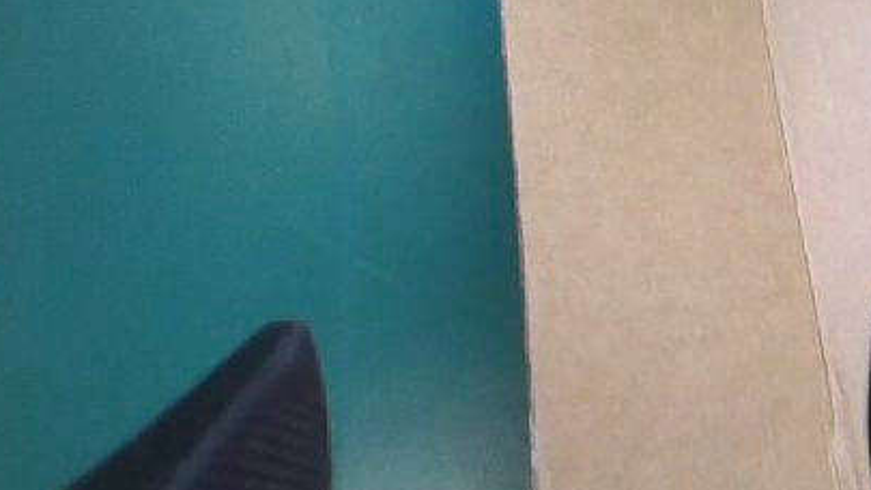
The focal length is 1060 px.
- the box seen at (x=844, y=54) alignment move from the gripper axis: right by 8.4 centimeters / down by 3.2 centimeters
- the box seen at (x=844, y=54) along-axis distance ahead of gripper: 22.1 centimeters
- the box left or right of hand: right
